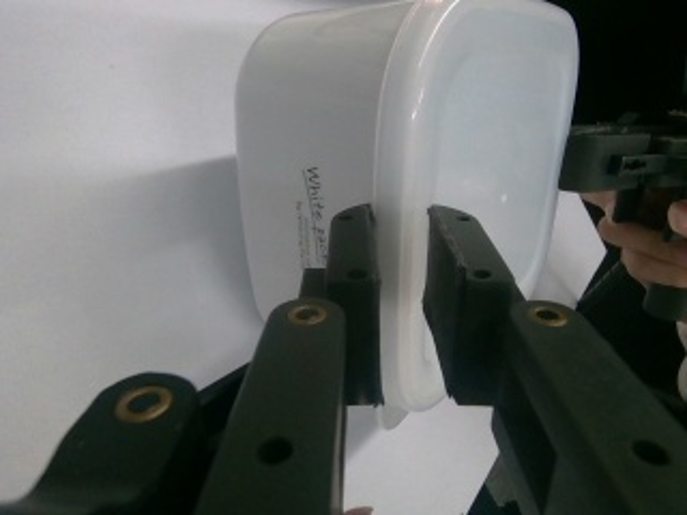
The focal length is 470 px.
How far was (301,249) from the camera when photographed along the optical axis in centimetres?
15.9

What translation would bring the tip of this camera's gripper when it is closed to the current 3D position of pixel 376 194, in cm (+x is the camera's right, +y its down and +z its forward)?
(-0.2, -1.1, 0.9)

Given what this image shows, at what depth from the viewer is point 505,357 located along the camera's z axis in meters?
0.078

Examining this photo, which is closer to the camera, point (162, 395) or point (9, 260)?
point (162, 395)

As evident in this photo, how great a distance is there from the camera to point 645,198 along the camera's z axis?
0.744ft

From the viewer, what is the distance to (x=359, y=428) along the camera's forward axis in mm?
181

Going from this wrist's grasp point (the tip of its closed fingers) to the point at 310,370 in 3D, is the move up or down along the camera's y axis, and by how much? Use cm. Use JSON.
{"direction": "down", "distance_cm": 2.0}

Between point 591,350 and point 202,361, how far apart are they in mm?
116

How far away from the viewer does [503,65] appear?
155 mm

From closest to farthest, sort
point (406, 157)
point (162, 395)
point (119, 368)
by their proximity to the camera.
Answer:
point (162, 395)
point (406, 157)
point (119, 368)

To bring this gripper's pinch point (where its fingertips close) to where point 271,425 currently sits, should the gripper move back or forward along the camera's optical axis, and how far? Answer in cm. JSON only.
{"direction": "back", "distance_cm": 5.2}

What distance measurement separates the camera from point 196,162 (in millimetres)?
170

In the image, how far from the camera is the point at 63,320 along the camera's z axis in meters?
0.125

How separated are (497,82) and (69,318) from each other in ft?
0.492

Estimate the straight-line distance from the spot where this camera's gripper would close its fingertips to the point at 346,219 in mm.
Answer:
11

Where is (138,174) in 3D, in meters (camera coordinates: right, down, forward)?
(-0.066, -0.027, 0.153)

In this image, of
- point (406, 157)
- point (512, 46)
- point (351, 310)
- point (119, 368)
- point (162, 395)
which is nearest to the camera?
point (162, 395)

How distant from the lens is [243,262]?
0.171 metres

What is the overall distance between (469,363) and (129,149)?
5.02 inches

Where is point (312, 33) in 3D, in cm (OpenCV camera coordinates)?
(-0.9, -6.7, 13.9)

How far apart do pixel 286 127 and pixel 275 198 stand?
2.5 cm

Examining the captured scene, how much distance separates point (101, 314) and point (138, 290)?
12 millimetres

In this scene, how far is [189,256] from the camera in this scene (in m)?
0.156

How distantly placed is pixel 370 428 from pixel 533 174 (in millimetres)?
121

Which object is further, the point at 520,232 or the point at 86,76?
the point at 520,232

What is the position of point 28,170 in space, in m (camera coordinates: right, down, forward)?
(-0.086, -0.024, 0.132)

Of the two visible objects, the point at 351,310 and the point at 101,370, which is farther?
the point at 101,370
